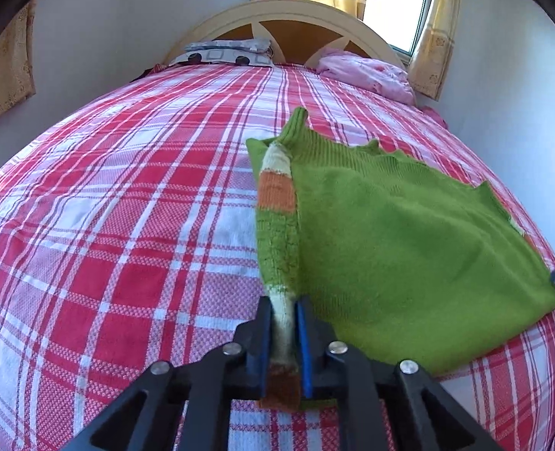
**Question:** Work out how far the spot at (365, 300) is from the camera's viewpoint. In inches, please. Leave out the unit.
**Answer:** 4.9

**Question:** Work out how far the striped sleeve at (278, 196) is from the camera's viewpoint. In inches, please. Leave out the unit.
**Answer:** 6.1

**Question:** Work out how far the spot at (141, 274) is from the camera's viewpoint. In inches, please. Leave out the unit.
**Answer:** 5.1

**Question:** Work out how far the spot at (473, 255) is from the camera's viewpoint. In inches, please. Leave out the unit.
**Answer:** 6.2

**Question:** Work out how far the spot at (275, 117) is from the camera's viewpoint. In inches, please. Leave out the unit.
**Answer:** 14.2

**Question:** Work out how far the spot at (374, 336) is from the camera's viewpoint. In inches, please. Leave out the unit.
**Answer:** 4.4

